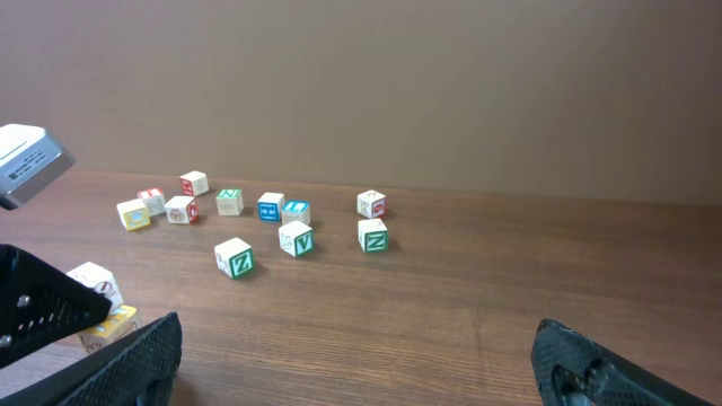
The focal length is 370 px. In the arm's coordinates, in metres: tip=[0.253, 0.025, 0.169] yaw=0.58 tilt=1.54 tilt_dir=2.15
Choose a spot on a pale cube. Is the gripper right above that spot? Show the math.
Pale cube: at (295, 232)
Where the gripper would land: below the picture
Gap right in the picture ≈ -0.075 m
Gap up in the picture ≈ 0.310 m
Picture right, in the arm's axes = (cos(yaw), sin(yaw)) = (cos(0.58), sin(0.58)) = (0.836, 0.548)
Picture up, in the arm's axes = (-sin(yaw), cos(yaw)) = (-0.548, 0.836)
Move = gap right × picture right + gap up × picture up = -0.075 × (0.836, 0.548) + 0.310 × (-0.548, 0.836) = (-0.233, 0.218) m
Goal = tip + move = (0.253, 0.025) + (-0.233, 0.218) = (0.020, 0.243) m
Length of the move = √((-0.233)² + 0.218²) = 0.319 m
Lined up (within 0.02 m)? 0.319 ≥ 0.02, so no
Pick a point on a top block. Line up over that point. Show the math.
Top block: at (372, 201)
Where the gripper would land: below the picture
Gap right in the picture ≈ 0.021 m
Gap up in the picture ≈ 0.401 m
Picture right, in the arm's axes = (cos(yaw), sin(yaw)) = (cos(0.58), sin(0.58)) = (0.836, 0.548)
Picture up, in the arm's axes = (-sin(yaw), cos(yaw)) = (-0.548, 0.836)
Move = gap right × picture right + gap up × picture up = 0.021 × (0.836, 0.548) + 0.401 × (-0.548, 0.836) = (-0.202, 0.347) m
Goal = tip + move = (0.253, 0.025) + (-0.202, 0.347) = (0.051, 0.372) m
Length of the move = √((-0.202)² + 0.347²) = 0.402 m
Lined up before moving (within 0.02 m)? 0.402 ≥ 0.02, so no
